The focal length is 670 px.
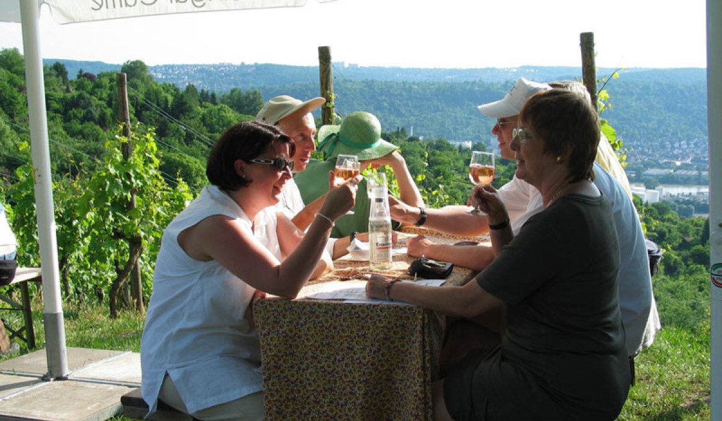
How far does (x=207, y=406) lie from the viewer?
88.2 inches

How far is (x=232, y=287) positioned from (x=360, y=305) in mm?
498

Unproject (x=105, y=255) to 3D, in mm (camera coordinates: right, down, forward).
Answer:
(-2858, 505, 7520)

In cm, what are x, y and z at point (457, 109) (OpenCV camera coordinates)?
(292, -305, 2030)

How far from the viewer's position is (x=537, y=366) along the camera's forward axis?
1.95m

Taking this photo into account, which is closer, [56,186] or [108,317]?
[108,317]

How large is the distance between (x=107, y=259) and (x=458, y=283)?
6.14 meters

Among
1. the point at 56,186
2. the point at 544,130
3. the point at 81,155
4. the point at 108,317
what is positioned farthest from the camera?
the point at 81,155

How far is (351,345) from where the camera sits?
2.13 metres

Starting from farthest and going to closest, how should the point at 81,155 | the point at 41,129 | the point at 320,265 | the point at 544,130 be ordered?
the point at 81,155
the point at 41,129
the point at 320,265
the point at 544,130

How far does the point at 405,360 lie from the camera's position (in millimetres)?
2102

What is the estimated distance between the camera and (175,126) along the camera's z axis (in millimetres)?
24844

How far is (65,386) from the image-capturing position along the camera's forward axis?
12.6ft

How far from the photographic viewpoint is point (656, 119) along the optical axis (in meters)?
17.6

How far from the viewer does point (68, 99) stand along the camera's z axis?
24.8 m

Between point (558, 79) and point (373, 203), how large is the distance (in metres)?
0.99

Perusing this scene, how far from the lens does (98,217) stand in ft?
23.6

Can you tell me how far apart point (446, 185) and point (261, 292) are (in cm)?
709

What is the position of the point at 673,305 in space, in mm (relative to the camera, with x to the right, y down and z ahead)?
(3496, 1063, 7516)

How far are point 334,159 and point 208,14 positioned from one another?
1.17 m

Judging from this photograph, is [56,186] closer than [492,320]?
No

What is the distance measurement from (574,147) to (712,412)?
1231mm

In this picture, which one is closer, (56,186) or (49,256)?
(49,256)
